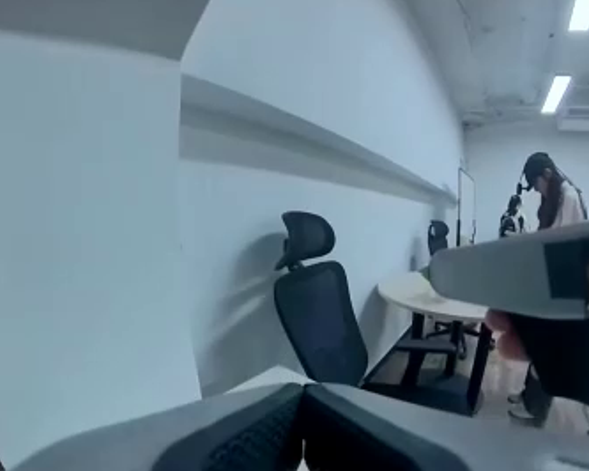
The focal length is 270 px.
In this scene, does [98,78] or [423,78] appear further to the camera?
[423,78]

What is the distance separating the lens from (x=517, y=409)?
1.075m

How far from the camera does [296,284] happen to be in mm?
815

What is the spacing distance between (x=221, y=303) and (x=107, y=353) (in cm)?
41.4

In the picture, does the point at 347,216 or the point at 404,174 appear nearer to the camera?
the point at 347,216

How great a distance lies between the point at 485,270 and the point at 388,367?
205.1 cm

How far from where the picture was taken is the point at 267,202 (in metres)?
0.917

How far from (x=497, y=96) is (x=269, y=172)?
14.856 feet

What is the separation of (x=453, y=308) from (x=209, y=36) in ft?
4.368

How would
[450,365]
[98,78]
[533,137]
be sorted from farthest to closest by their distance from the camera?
[533,137], [450,365], [98,78]

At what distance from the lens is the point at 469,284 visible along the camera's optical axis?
0.101 meters

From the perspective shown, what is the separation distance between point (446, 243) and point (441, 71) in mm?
2217

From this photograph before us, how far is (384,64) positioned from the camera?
132.5 cm

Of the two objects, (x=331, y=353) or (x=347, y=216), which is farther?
(x=347, y=216)

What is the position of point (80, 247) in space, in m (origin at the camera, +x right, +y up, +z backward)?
(-0.338, -0.013, -0.362)

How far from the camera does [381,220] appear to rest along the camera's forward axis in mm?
1680

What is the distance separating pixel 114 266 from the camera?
402mm

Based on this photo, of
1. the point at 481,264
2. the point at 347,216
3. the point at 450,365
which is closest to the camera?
the point at 481,264

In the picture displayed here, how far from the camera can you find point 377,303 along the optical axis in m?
1.697

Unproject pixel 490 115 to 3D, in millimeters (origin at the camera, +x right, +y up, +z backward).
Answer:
(3315, 2113, -3761)

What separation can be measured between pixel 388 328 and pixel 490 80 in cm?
373.0

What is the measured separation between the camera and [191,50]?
50.7 centimetres

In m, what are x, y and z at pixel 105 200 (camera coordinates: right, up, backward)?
(-0.309, 0.060, -0.390)
